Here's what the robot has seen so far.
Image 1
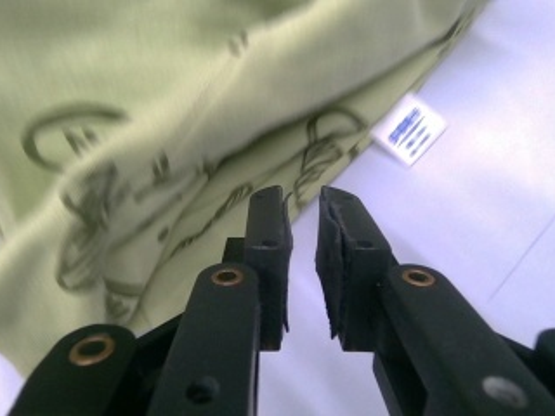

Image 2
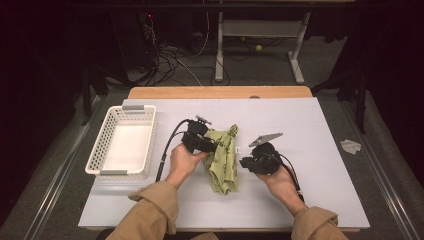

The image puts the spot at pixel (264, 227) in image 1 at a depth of 83 millimeters.
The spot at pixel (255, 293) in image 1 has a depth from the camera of 65 millimeters.
